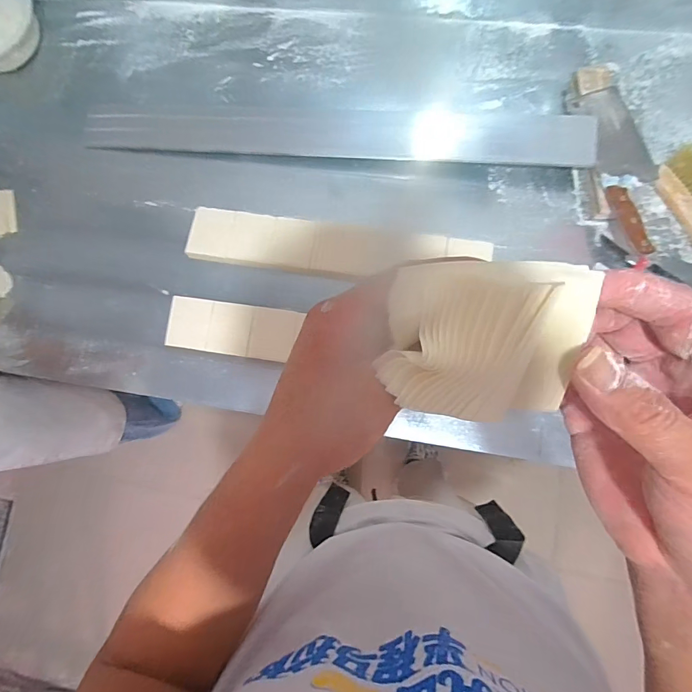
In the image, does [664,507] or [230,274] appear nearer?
[664,507]

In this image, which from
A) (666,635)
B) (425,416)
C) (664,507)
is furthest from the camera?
(425,416)

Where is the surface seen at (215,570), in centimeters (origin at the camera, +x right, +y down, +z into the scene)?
(-9.0, 15.5, 26.6)

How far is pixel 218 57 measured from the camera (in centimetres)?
82.5

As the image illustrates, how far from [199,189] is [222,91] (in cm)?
21.3

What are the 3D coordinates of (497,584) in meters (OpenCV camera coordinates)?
(0.129, 0.204, 0.346)

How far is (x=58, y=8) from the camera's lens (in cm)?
84.2

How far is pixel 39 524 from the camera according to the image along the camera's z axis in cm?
153.3

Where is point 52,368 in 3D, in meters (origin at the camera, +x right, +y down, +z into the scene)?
(-0.556, 0.044, 0.723)

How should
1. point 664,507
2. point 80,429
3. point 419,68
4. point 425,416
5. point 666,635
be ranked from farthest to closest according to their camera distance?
point 80,429
point 419,68
point 425,416
point 666,635
point 664,507

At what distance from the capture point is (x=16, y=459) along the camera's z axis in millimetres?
783

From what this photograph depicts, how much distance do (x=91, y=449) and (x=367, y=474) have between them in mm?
876

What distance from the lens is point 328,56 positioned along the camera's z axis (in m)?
0.811

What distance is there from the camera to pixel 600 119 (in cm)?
74.1

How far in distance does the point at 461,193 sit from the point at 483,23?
0.351 m

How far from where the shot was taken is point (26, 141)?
82.3cm

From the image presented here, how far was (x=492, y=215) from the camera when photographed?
29.62 inches

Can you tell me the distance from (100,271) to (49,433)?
0.417 meters

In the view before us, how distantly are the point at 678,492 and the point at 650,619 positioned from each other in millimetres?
113

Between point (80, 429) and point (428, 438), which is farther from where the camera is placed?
point (80, 429)

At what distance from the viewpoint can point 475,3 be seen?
2.618 ft

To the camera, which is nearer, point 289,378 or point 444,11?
point 289,378

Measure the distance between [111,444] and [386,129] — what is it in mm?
1055
